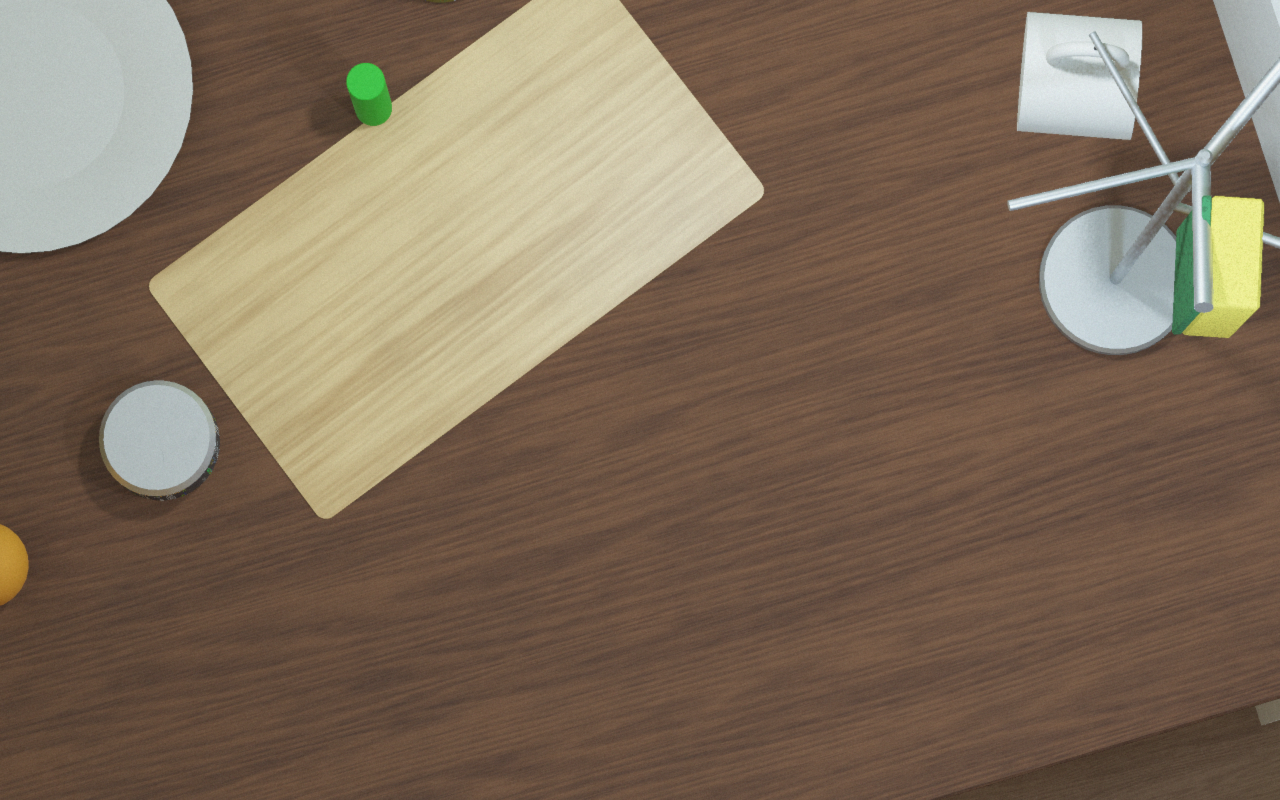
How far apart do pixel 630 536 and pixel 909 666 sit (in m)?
0.23

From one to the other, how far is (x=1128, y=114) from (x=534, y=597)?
57.7cm

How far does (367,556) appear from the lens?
2593 mm

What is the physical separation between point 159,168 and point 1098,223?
2.284 feet

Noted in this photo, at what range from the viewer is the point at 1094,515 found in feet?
8.53

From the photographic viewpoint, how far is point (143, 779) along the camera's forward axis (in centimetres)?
256.8

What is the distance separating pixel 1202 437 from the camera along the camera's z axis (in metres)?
2.61

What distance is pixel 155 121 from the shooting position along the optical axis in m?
2.63

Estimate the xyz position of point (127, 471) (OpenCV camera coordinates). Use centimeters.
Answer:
(-37.2, 5.2, 256.7)

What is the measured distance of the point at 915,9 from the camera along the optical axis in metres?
2.66

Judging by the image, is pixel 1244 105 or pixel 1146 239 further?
pixel 1146 239

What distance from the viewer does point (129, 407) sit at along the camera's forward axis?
257.4cm

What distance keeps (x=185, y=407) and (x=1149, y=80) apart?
0.76 meters

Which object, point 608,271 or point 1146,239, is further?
point 608,271

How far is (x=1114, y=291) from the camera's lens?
8.564ft

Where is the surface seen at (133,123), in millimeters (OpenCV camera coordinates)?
(-377, -206, 2634)

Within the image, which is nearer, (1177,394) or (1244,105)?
(1244,105)
